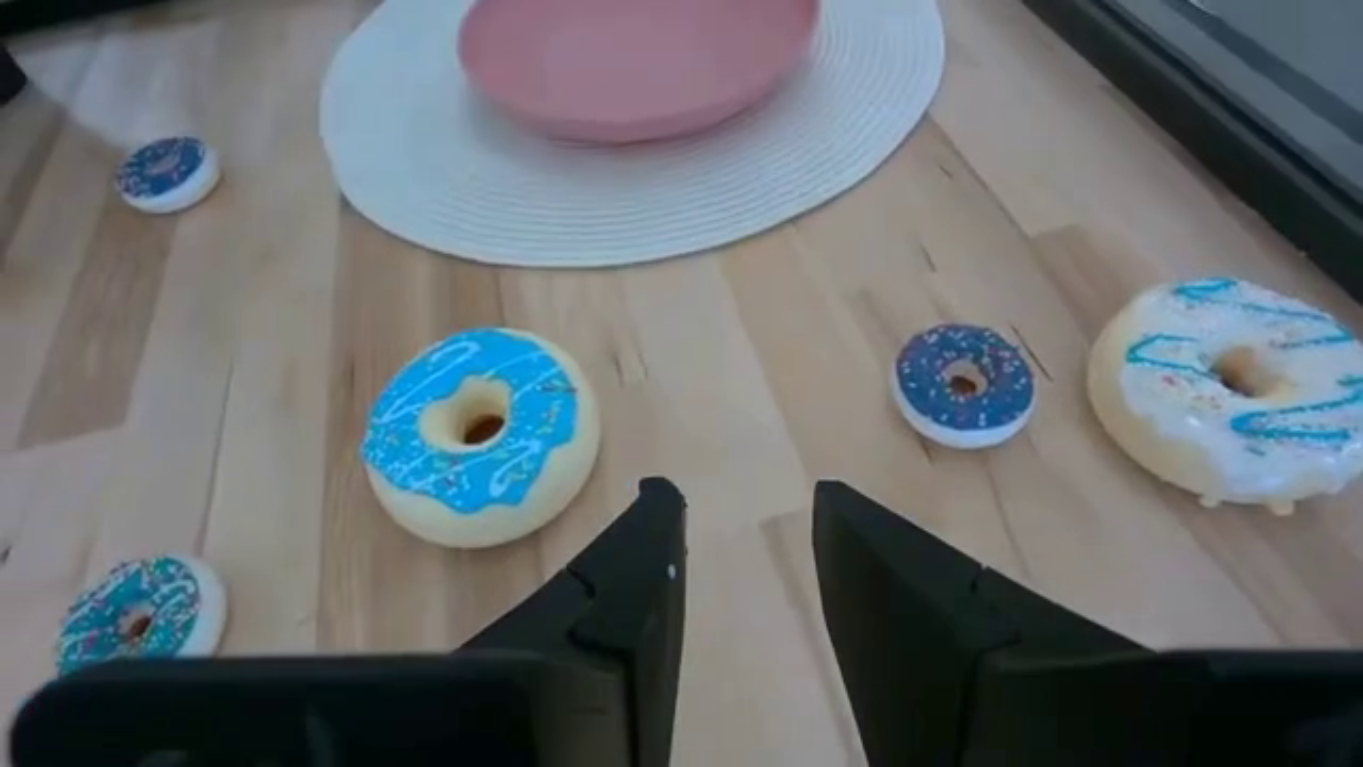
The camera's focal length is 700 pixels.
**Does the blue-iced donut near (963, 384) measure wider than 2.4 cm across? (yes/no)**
yes

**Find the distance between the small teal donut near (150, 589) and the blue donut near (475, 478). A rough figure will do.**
approx. 11 cm

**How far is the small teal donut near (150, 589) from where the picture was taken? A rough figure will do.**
approx. 23 cm

